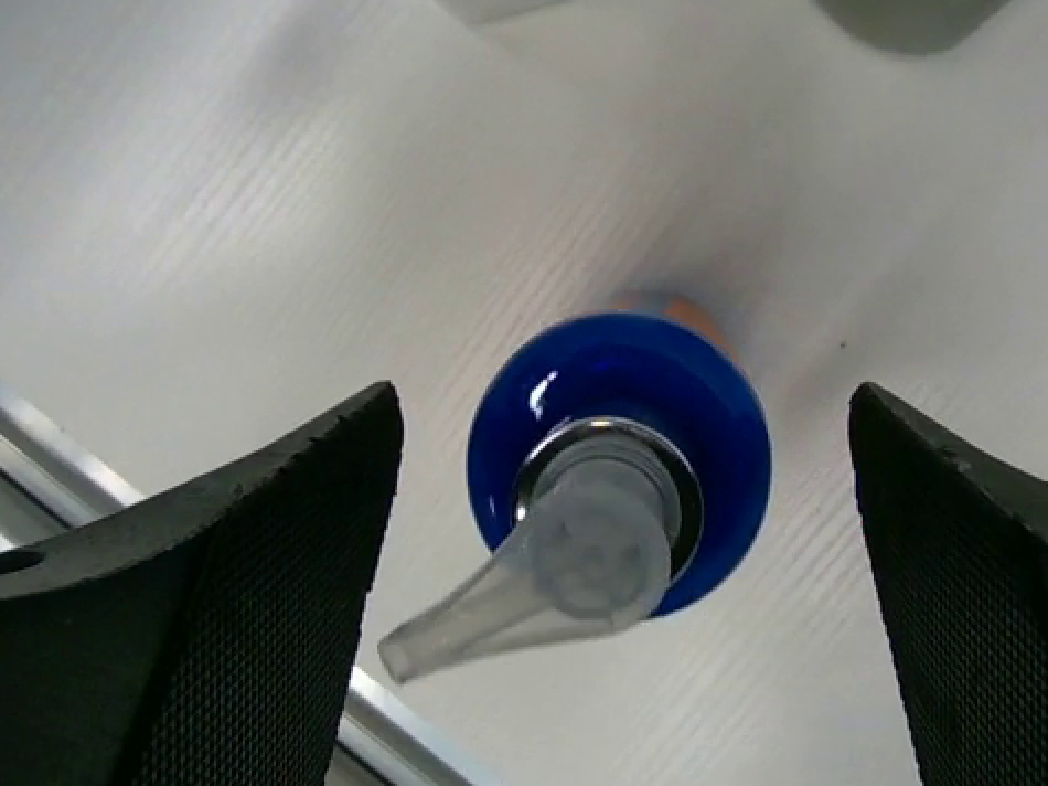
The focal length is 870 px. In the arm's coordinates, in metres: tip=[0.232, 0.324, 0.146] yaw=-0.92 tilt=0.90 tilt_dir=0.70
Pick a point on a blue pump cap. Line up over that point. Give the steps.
Blue pump cap: at (618, 462)
Going straight down, the gripper lands at: (622, 398)
Error right in the picture: about 0.001 m
Error up in the picture: about -0.007 m
Picture right, in the arm's axes = (cos(yaw), sin(yaw)) = (cos(-0.92), sin(-0.92)) = (0.606, -0.796)
Picture up, in the arm's axes = (-sin(yaw), cos(yaw)) = (0.796, 0.606)
Move = error right * picture right + error up * picture up = 0.001 * (0.606, -0.796) + (-0.007) * (0.796, 0.606) = (-0.005, -0.005) m
Goal = tip + move = (0.232, 0.324) + (-0.005, -0.005) = (0.227, 0.319) m
Distance to move = sqrt((-0.005)^2 + (-0.005)^2) = 0.007 m
Lined up before the move (within 0.02 m)? 0.007 < 0.02, so yes
